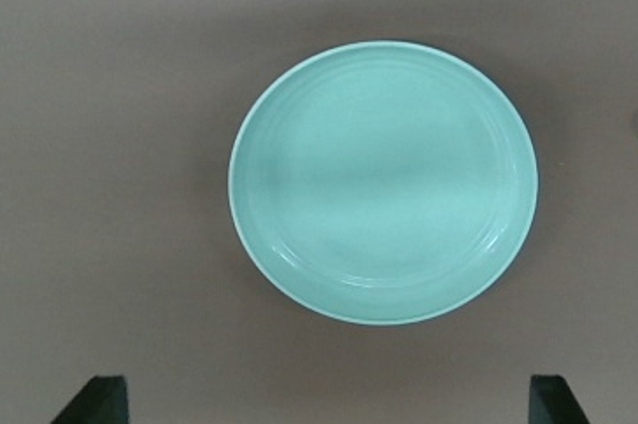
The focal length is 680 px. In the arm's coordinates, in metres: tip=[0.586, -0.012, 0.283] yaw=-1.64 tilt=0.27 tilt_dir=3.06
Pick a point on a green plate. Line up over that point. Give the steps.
Green plate: at (386, 179)
Going straight down, the gripper lands at: (357, 74)
Offset right in the image ≈ 0.018 m
Offset up in the image ≈ -0.073 m
Image right, in the arm's axes = (cos(yaw), sin(yaw)) = (cos(-1.64), sin(-1.64)) = (-0.069, -0.998)
Image up, in the arm's axes = (-sin(yaw), cos(yaw)) = (0.998, -0.069)
Move = offset right × image right + offset up × image up = 0.018 × (-0.069, -0.998) + (-0.073) × (0.998, -0.069) = (-0.074, -0.013) m
Goal = tip + move = (0.586, -0.012) + (-0.074, -0.013) = (0.512, -0.025) m
Distance to move = √((-0.074)² + (-0.013)²) = 0.075 m
Lined up already (within 0.02 m)? 0.075 ≥ 0.02, so no
